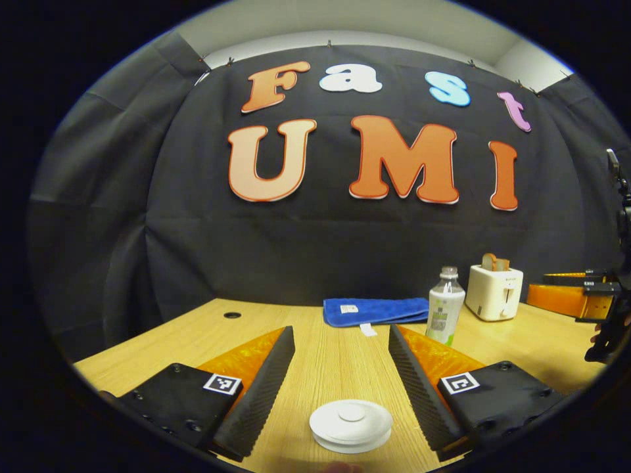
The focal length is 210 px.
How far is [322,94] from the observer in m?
0.597

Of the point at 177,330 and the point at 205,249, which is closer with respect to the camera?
the point at 177,330

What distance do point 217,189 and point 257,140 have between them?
8.98 inches

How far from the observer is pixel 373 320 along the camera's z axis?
52.1 centimetres

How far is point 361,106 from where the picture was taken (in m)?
0.587

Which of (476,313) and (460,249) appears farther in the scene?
(460,249)

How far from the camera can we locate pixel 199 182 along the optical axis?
644mm

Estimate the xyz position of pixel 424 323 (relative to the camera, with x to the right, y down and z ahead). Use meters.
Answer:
(0.299, 0.281, 0.487)

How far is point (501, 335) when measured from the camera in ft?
1.004

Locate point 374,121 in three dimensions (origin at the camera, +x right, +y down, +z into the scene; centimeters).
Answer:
(18.4, -43.6, 57.9)

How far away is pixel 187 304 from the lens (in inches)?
26.21

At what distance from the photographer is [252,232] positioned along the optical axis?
0.657 m

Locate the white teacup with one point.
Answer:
(350, 426)

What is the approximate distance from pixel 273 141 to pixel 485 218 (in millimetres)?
766

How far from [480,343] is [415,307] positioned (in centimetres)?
24.0

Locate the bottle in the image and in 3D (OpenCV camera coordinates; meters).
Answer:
(445, 315), at (0.192, 0.136, 0.252)

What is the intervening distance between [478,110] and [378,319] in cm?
94.9

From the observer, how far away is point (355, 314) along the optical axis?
1.810ft

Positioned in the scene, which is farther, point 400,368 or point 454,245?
point 454,245
